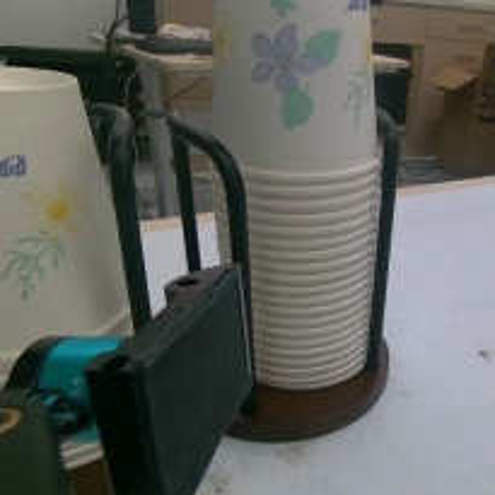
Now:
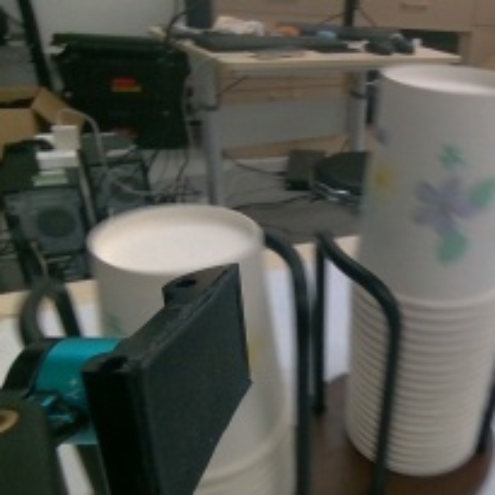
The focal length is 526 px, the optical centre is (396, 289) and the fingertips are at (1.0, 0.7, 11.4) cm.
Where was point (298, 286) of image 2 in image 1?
[117, 144]
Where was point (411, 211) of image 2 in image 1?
[251, 69]
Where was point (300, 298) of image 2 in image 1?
[117, 155]
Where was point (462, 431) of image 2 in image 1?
[341, 338]
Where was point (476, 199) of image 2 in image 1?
[314, 49]
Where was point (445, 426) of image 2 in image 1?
[318, 329]
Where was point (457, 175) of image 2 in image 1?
[292, 21]
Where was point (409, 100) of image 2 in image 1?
out of view
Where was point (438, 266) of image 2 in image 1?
[282, 130]
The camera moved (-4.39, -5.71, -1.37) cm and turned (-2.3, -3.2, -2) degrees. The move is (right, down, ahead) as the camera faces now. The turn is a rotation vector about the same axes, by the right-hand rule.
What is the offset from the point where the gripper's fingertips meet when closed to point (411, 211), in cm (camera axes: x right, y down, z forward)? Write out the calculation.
In image 1: (251, 69)
Lens distortion: small
With the camera's turn undone = (251, 69) rotated by (2.3, 3.2, 2) degrees = (288, 42)
Disparity in y = 42 - 211 = -169 px
Pixels from centre = 42 - 289 = -247 px
Depth = (focal length * move down - pixels from centre * move ahead) / disparity = (526 * (-5.71) - (-247) * (-1.37)) / (-169) = (-3003.46 - 338.39) / (-169) = -3341.85 / (-169) = 19.8 cm
Right of the camera = (x - centre x) * depth / focal length = (411 - 396) * 19.8 / 526 = 0.6 cm
Down from the camera = (y - centre y) * depth / focal length = (211 - 289) * 19.8 / 526 = -2.9 cm
From the fingertips = (right, down, depth) - fingertips = (0.6, -2.9, 19.8) - (1.0, 0.7, 11.4) = (-0.4, -3.6, 8.4) cm
If I closed now, would that point be between the fingertips? no
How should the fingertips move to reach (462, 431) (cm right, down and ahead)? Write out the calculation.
In image 1: (341, 338)
Lens distortion: small
With the camera's turn undone = (341, 338) rotated by (2.3, 3.2, 2) degrees = (369, 315)
Disparity in y = 315 - 431 = -116 px
Pixels from centre = 315 - 289 = 26 px
Depth = (focal length * move down - pixels from centre * move ahead) / disparity = (526 * (-5.71) - 26 * (-1.37)) / (-116) = (-3003.46 - (-35.62)) / (-116) = -2967.84 / (-116) = 25.6 cm
Right of the camera = (x - centre x) * depth / focal length = (462 - 396) * 25.6 / 526 = 3.2 cm
Down from the camera = (y - centre y) * depth / focal length = (431 - 289) * 25.6 / 526 = 6.9 cm
From the fingertips = (right, down, depth) - fingertips = (3.2, 6.9, 25.6) - (1.0, 0.7, 11.4) = (2.2, 6.2, 14.2) cm
If I closed now, would that point be between the fingertips? no
